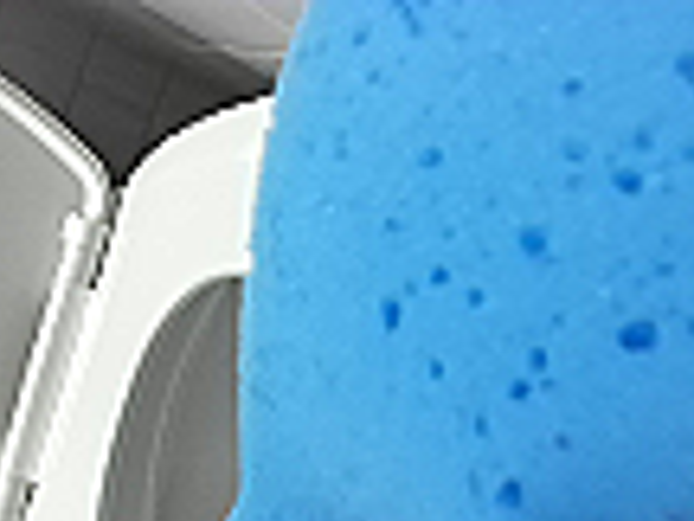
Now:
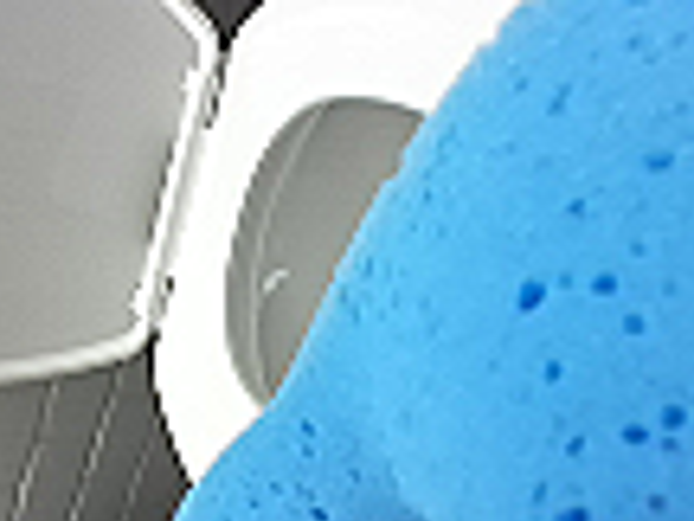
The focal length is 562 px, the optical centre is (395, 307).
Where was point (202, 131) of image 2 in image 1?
[84, 292]
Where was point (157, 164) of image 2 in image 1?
[23, 332]
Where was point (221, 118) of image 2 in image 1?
[107, 277]
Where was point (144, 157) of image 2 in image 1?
[6, 326]
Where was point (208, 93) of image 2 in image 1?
[93, 248]
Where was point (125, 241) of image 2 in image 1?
out of view
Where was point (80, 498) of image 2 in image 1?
out of view
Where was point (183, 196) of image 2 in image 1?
[55, 373]
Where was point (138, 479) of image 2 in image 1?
out of view
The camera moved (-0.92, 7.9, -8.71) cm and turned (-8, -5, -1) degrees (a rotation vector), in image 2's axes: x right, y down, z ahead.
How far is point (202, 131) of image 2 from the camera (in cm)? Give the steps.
In image 1: (84, 292)
Lens distortion: small
Corrected for the turn = (84, 292) rotated by (8, 5, 1) degrees = (143, 210)
Parallax in y = 210 - 131 = 79 px
Pixels from centre = 210 - 307 = -97 px
Depth = (focal length * move down - pixels from centre * move ahead) / parallax = (562 * 7.9 - (-97) * (-8.71)) / 79 = (4439.8 - 844.87) / 79 = 3594.93 / 79 = 45.5 cm
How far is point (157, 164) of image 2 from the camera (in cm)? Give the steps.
In image 1: (23, 332)
Lens distortion: small
Corrected for the turn = (23, 332) rotated by (8, 5, 1) degrees = (89, 248)
Parallax in y = 248 - 164 = 84 px
Pixels from centre = 248 - 307 = -59 px
Depth = (focal length * move down - pixels from centre * move ahead) / parallax = (562 * 7.9 - (-59) * (-8.71)) / 84 = (4439.8 - 513.89) / 84 = 3925.91 / 84 = 46.7 cm
